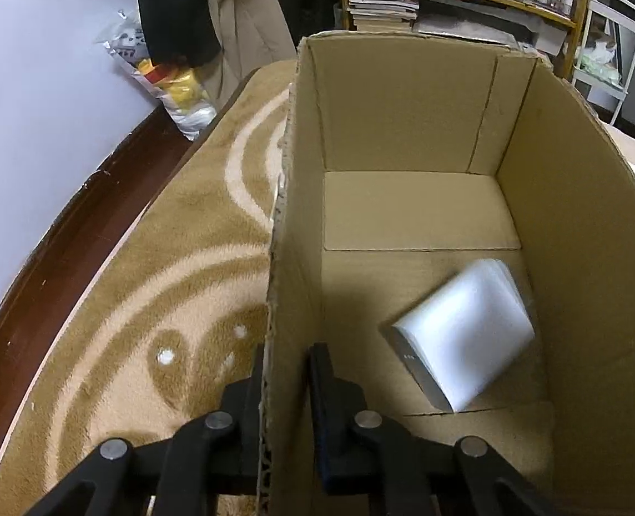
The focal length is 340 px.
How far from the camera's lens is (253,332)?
0.667 feet

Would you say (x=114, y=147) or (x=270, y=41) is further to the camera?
(x=114, y=147)

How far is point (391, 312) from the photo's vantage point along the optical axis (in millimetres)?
188

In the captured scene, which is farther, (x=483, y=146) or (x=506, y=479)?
(x=483, y=146)

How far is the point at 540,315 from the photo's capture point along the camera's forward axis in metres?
0.173

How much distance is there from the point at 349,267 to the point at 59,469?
0.243 meters

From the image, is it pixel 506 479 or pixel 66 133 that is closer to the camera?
pixel 506 479

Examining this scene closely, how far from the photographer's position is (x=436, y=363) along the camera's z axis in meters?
0.143

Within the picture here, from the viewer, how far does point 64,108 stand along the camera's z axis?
0.678m

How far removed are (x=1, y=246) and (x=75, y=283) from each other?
25.1 centimetres

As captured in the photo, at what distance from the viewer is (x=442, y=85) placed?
0.178 metres

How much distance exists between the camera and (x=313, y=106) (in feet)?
0.571

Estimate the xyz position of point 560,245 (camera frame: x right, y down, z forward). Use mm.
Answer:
(135, -8, 155)

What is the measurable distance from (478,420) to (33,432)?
30.1 centimetres

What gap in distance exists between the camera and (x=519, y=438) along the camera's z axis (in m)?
0.142

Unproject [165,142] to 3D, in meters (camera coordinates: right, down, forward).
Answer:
(-0.524, -0.407, 1.064)

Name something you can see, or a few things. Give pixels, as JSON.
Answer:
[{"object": "open brown cardboard box", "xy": [601, 248]}]

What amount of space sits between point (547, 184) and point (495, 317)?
87 mm
